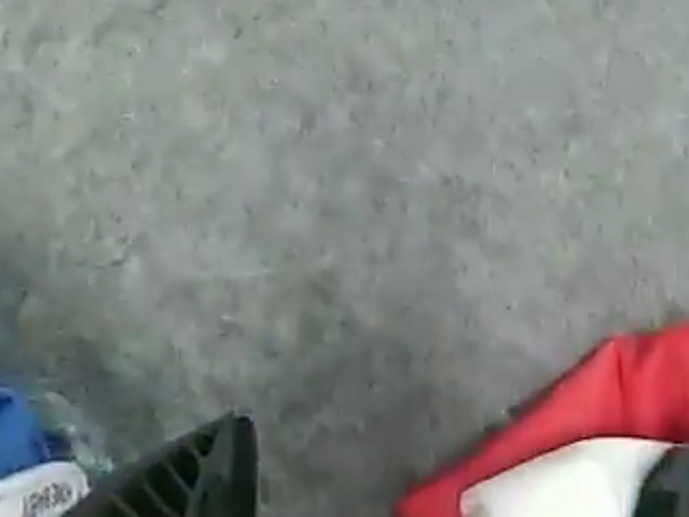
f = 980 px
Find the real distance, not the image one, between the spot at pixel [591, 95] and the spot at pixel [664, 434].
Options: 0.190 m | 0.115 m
0.115 m
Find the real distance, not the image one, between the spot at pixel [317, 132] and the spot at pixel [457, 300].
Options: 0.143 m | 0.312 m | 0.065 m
0.065 m
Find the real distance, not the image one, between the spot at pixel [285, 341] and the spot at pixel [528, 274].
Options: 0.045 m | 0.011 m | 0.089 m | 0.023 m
0.089 m
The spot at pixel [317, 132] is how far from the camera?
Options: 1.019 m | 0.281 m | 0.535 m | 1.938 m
0.281 m
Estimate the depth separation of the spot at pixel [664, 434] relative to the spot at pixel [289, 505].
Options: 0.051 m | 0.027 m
0.051 m
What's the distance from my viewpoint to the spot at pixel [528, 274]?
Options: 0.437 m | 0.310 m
0.310 m
